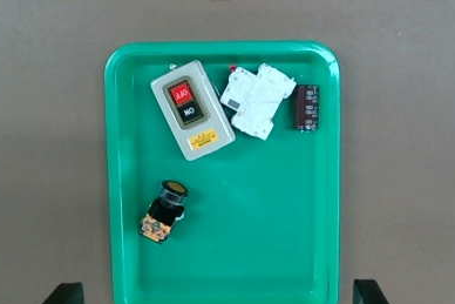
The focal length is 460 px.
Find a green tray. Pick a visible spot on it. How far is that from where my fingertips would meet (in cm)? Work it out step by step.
Where the fingertips would meet: pixel (221, 289), depth ≈ 16.4 cm
Green tray: pixel (222, 296), depth ≈ 55.5 cm
Forward = object depth − fingertip depth = 55.5 − 16.4 = 39.1 cm
Right of the fingertips ≈ -2.4 cm
Down from the fingertips ≈ 15.6 cm
Straight-line distance = √(forward² + right² + down²) = √(39.1² + (-2.4)² + 15.6²) = 42.2 cm
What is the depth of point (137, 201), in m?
0.54
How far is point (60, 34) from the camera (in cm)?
53.1
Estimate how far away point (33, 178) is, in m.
0.55
